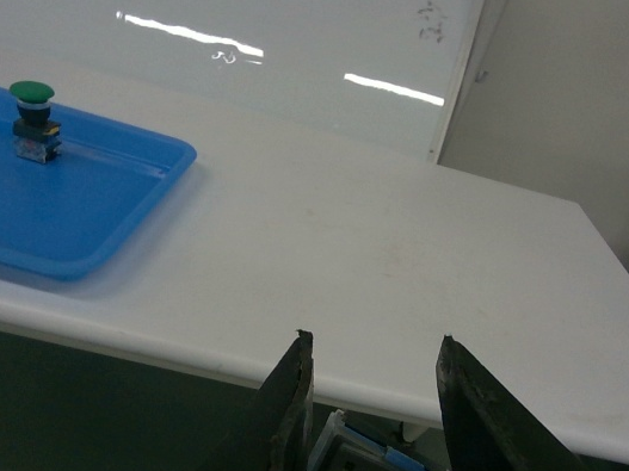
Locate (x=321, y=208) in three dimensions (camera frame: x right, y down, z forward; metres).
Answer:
(0.009, -0.033, 0.584)

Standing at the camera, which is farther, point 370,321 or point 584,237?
point 584,237

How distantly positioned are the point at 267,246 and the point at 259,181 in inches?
5.12

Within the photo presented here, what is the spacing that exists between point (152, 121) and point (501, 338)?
521mm

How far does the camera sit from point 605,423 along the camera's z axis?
41.5 cm

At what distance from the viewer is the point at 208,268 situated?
446mm

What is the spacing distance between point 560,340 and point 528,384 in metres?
0.091

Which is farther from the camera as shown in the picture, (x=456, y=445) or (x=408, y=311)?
(x=408, y=311)

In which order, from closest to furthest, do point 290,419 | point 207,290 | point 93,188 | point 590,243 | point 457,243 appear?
point 290,419 < point 207,290 < point 93,188 < point 457,243 < point 590,243

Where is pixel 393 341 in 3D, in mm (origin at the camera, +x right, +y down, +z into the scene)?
(71, 96, 428)

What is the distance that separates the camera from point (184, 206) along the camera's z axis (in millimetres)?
515

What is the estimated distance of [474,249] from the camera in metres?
0.591

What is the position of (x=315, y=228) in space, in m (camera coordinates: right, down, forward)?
(0.002, -0.008, 0.544)

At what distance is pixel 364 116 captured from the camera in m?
0.783

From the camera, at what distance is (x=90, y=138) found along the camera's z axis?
56.3 cm

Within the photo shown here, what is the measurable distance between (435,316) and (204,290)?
22.3cm

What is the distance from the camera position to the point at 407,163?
755 mm

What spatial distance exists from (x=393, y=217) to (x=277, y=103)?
0.305 metres

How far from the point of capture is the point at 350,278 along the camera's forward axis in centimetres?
48.7

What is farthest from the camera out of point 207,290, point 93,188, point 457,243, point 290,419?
point 457,243

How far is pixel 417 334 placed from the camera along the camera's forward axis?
1.456 feet

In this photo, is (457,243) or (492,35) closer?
(457,243)

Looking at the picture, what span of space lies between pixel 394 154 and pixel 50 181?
1.619 ft
